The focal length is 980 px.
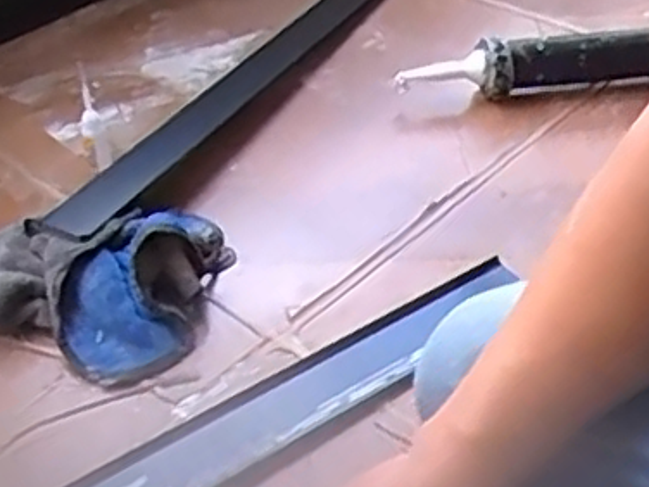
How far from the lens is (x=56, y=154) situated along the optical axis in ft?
3.302

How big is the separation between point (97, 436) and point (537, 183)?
1.531 ft

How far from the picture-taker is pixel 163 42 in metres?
1.173

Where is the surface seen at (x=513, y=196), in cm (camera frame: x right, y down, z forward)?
(17.7, -4.5, 92.2)

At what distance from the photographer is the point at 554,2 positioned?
129.0 cm

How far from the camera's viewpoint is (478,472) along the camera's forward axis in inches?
19.52

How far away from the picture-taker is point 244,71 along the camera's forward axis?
107.3cm

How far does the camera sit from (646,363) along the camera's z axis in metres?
0.470

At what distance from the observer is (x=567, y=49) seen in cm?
102.7

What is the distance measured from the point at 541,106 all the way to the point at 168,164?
15.91 inches

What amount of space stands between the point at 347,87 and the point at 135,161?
269mm

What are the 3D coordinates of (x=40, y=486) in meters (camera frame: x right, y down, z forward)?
(-0.195, 0.166, 0.683)

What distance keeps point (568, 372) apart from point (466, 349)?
129 millimetres

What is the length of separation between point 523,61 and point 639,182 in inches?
23.59

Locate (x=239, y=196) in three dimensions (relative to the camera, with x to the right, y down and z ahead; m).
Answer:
(-0.082, -0.046, 0.943)

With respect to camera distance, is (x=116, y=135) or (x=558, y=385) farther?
(x=116, y=135)

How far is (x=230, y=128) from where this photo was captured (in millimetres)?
1003

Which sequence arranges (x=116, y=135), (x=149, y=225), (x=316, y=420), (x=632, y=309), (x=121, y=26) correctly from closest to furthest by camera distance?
(x=632, y=309), (x=316, y=420), (x=149, y=225), (x=116, y=135), (x=121, y=26)

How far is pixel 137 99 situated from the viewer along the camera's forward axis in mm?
1075

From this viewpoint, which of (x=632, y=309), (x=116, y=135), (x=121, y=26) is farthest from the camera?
(x=121, y=26)

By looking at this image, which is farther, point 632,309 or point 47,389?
point 47,389

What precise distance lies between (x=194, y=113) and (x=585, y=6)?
58.3cm
